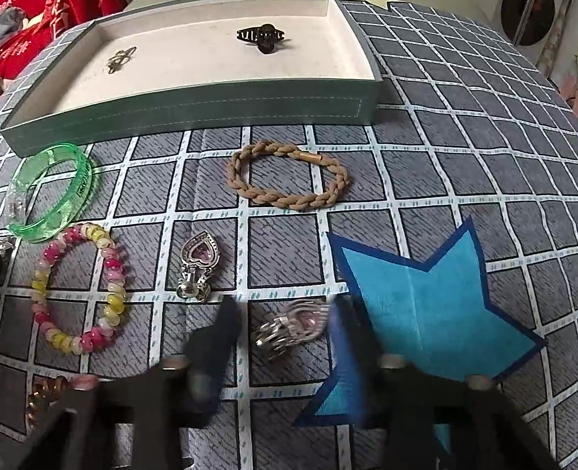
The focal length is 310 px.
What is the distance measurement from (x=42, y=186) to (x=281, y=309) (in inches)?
7.48

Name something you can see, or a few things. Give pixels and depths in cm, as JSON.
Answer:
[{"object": "silver clip", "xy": [290, 329], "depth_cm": 12.6}]

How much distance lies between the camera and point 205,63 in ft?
0.732

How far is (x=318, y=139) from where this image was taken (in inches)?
7.10

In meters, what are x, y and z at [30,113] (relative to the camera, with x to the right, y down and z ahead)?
(-0.231, -0.108, 0.182)

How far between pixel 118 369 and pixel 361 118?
197 millimetres

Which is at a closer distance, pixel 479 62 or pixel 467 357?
pixel 467 357

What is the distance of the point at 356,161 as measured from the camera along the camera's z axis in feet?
0.567

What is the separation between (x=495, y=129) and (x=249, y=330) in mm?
236

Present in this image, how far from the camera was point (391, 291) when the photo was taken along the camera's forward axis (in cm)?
13.4

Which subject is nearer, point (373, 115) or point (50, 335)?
point (50, 335)

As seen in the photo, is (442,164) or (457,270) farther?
(442,164)

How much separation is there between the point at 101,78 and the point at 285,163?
0.215 meters

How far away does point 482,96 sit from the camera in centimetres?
22.1

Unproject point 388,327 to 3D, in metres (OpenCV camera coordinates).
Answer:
(0.044, 0.041, 0.126)

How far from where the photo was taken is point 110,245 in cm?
13.6

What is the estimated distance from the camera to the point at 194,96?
0.160m

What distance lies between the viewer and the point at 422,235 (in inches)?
5.87
